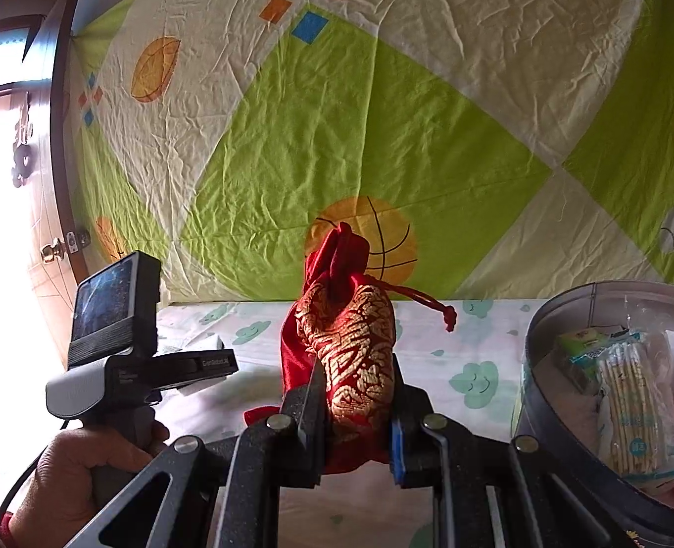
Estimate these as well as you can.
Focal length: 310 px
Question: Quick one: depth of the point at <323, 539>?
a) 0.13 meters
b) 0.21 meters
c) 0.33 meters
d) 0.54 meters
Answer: a

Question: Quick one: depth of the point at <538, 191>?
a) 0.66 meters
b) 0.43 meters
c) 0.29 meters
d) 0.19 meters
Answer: c

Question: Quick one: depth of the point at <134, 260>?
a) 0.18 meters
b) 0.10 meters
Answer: a

